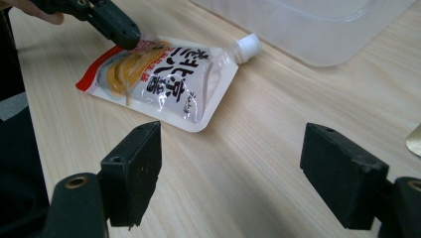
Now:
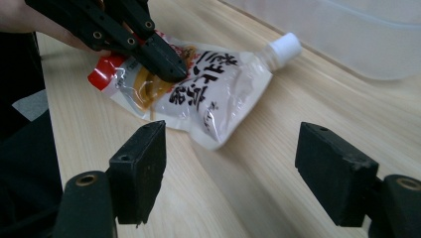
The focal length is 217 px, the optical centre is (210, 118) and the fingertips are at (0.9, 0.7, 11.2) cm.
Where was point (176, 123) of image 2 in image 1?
[155, 111]
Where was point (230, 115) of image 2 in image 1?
[205, 103]
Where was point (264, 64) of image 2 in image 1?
[231, 58]
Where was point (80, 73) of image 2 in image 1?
[59, 67]
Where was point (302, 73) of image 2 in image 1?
[261, 63]
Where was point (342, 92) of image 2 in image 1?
[292, 78]
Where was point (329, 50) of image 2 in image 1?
[282, 43]
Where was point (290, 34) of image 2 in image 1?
[253, 33]
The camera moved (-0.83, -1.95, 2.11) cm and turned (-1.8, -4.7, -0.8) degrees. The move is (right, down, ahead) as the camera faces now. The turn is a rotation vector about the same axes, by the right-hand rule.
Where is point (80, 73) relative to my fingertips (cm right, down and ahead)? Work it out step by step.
Match in image 1: (59, 67)
Lens distortion: small, but the point shifts too little to triangulate reliably
Depth ≈ 25.1 cm
Right of the camera = (x − centre x) × depth ÷ focal length = (80 − 210) × 25.1 ÷ 217 = -15.0 cm
Down from the camera = (y − centre y) × depth ÷ focal length = (73 − 118) × 25.1 ÷ 217 = -5.2 cm
From the fingertips = (right, down, depth) − fingertips = (-15.0, -5.2, 25.1) − (0.9, 0.7, 11.2) = (-15.9, -5.9, 13.9) cm
If I closed now, would that point be between the fingertips? no
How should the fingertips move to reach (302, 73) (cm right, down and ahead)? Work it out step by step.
Match in image 1: (261, 63)
Lens distortion: small
With the camera's turn undone = (261, 63) rotated by (1.8, 4.7, 0.8) degrees = (282, 55)
Disparity in x = 282 − 302 = -20 px
Pixels from centre = 282 − 210 = 72 px
Depth = (focal length × move right − pixels from centre × move ahead) ÷ disparity = (217 × (-0.83) − 72 × 2.11) ÷ (-20) = (-180.11 − 151.92) ÷ (-20) = -332.03 ÷ (-20) = 16.6 cm
Right of the camera = (x − centre x) × depth ÷ focal length = (302 − 210) × 16.6 ÷ 217 = 7.0 cm
Down from the camera = (y − centre y) × depth ÷ focal length = (73 − 118) × 16.6 ÷ 217 = -3.4 cm
From the fingertips = (right, down, depth) − fingertips = (7.0, -3.4, 16.6) − (0.9, 0.7, 11.2) = (6.1, -4.1, 5.4) cm
If I closed now, would that point be between the fingertips? no
